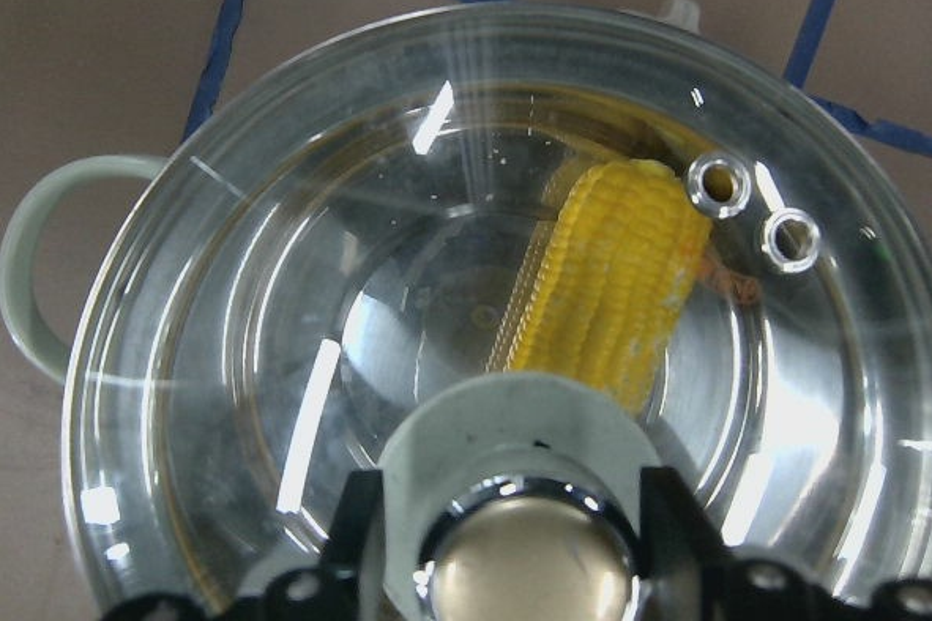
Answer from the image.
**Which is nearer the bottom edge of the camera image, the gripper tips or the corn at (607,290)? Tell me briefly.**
The gripper tips are closer to the bottom edge than the corn at (607,290).

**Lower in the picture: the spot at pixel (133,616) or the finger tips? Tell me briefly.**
In the picture, the spot at pixel (133,616) appears lower than the finger tips.

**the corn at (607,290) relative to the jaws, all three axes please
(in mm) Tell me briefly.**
Go 37 mm to the right, 34 mm up and 79 mm forward.

